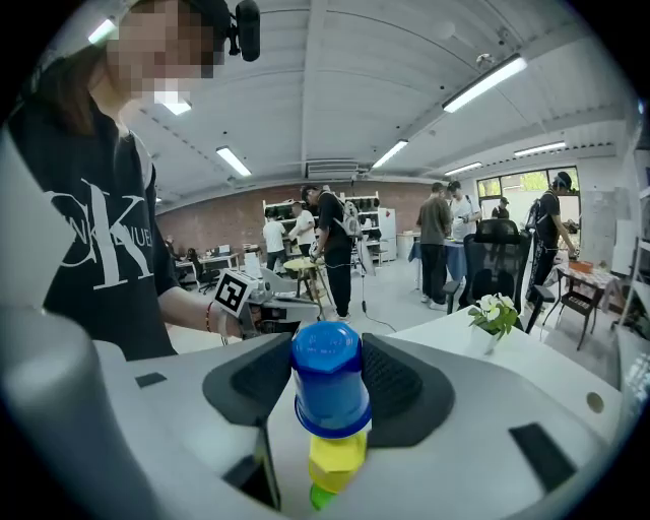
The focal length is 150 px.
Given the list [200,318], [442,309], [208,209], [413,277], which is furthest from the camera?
[208,209]

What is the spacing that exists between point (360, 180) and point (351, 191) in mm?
422

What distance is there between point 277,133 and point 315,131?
2.184 ft

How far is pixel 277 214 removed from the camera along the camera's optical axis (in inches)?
144.05

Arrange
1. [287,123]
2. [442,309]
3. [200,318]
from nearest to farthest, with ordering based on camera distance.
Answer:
[200,318], [442,309], [287,123]

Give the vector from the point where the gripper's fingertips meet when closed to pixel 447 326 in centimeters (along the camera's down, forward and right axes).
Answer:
(15.3, 27.4, 38.1)

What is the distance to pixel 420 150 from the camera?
291.6cm

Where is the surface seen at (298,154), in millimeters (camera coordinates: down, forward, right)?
(-2380, 3055, -636)

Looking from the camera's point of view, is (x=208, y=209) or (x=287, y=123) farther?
(x=208, y=209)

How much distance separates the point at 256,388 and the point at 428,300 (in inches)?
92.00

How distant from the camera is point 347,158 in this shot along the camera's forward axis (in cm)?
350.2

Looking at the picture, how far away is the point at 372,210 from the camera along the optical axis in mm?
3940

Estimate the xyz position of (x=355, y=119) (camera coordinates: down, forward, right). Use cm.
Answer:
(-231.6, 198.2, 48.9)

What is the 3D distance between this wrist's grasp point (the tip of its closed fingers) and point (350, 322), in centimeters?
178.8

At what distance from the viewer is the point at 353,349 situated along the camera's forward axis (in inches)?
3.56

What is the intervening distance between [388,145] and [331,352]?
159.43 inches

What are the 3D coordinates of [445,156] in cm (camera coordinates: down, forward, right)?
(-277.0, 304.4, 319.5)

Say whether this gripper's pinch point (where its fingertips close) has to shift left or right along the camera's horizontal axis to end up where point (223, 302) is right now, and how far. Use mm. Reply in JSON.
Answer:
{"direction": "left", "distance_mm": 181}

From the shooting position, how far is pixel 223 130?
1.72m

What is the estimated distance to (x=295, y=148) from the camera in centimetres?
278.2

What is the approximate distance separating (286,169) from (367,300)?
379.4 cm

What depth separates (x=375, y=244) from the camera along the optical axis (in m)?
4.10

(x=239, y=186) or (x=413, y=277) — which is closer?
(x=413, y=277)

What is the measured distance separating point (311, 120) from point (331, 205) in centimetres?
178.7

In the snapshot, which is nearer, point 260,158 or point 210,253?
point 260,158

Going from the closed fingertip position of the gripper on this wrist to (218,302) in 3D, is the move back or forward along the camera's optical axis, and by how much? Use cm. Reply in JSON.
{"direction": "forward", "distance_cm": 14.3}

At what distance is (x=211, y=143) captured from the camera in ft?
6.32
